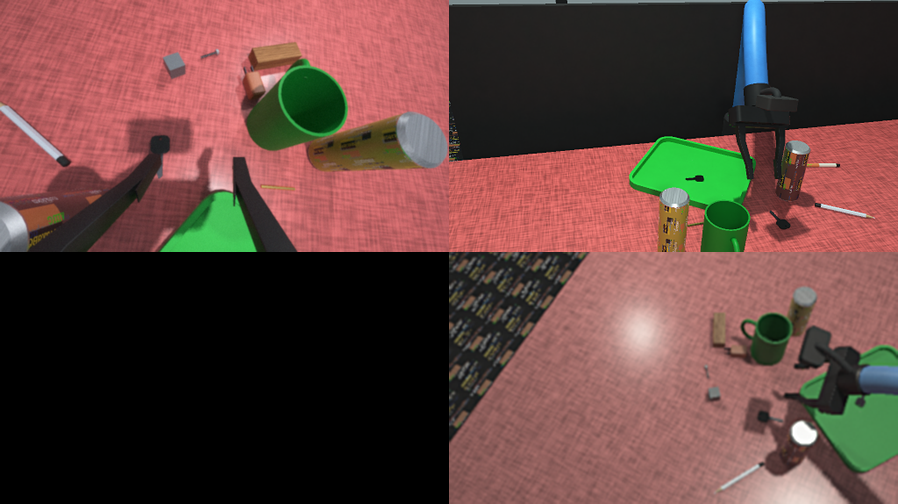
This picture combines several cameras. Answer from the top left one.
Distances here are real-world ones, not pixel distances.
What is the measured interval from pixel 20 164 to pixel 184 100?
207 millimetres

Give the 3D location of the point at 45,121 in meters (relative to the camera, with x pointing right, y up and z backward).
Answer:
(-0.228, 0.006, -0.225)

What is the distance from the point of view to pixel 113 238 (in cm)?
20.5

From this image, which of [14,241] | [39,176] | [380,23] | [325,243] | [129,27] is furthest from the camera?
[380,23]

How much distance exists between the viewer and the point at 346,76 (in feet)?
1.120

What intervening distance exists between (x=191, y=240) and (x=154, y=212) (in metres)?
0.057

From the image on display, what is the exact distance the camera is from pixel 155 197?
0.738 ft

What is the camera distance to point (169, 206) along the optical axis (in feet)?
0.738

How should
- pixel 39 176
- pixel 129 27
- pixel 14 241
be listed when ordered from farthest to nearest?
1. pixel 129 27
2. pixel 39 176
3. pixel 14 241

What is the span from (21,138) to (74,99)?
0.237ft

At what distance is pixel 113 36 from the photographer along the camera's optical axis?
0.899 feet

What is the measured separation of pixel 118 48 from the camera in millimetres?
270

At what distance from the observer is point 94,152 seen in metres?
0.226

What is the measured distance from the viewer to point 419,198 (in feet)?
0.974

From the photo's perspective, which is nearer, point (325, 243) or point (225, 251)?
point (225, 251)

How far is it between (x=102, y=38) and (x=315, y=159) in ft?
1.217

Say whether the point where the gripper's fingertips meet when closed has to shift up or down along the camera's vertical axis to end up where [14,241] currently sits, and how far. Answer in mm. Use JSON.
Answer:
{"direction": "down", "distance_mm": 31}

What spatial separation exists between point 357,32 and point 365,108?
18.1 cm

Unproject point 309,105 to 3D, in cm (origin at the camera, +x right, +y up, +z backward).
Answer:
(11.7, 2.7, -24.2)

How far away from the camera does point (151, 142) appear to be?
23.9 cm

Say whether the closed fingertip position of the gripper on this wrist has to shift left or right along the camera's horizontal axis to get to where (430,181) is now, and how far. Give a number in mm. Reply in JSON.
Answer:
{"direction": "right", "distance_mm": 385}

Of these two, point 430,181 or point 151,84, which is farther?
point 430,181

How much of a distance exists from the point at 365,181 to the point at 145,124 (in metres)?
0.354

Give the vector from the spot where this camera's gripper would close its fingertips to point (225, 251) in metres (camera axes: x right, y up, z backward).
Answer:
(0.023, -0.129, -0.079)

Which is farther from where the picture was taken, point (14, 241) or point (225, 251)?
point (225, 251)

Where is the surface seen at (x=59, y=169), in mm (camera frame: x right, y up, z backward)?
(-199, -53, -214)

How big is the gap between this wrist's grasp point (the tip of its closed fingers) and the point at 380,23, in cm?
53.3
